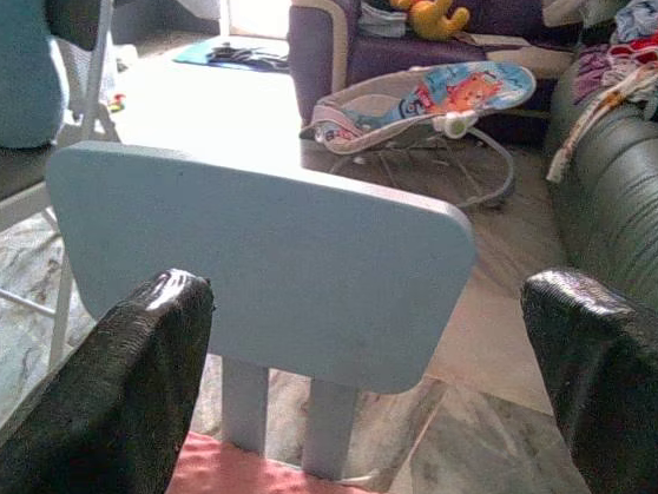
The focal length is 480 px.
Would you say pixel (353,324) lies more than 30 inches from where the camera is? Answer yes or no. no
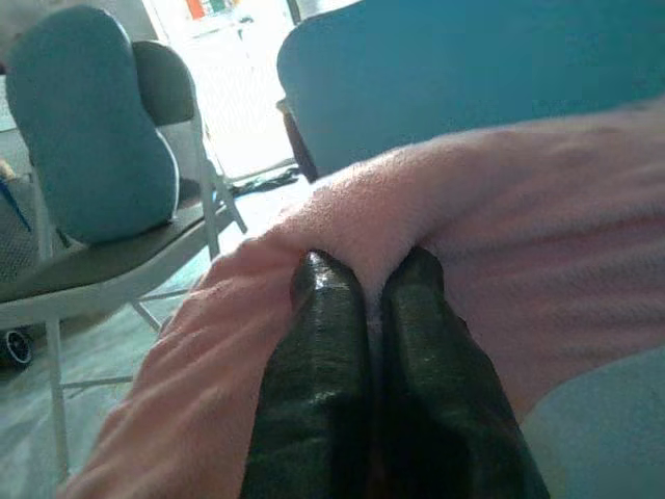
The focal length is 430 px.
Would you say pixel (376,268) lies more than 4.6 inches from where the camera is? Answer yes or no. no
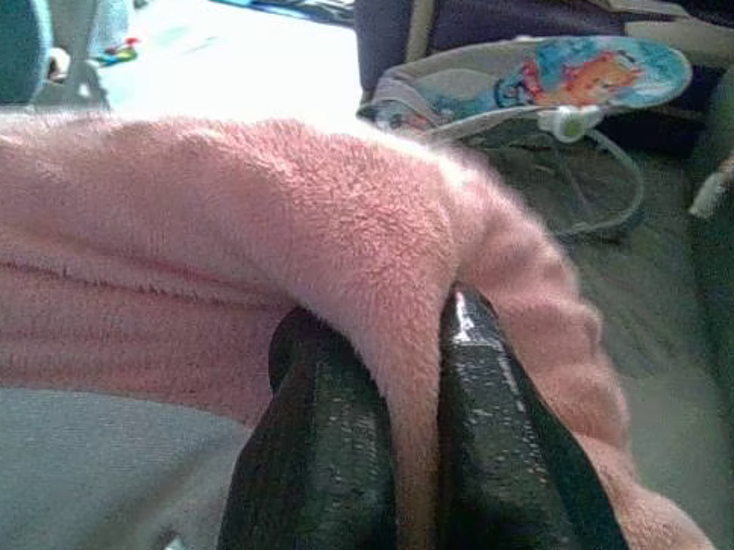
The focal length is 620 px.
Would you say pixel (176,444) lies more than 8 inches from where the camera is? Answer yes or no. no
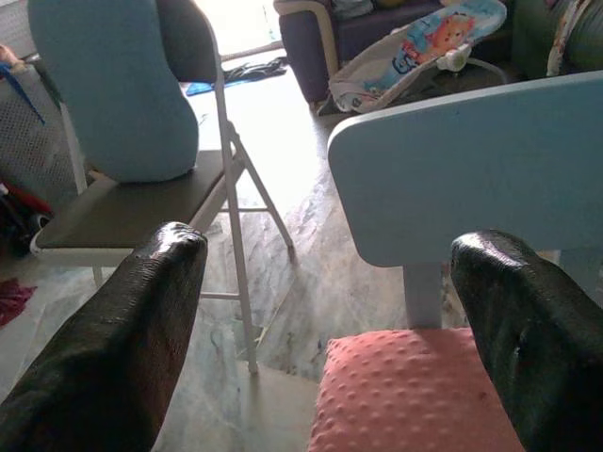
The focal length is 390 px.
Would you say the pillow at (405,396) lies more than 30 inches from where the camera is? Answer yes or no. no
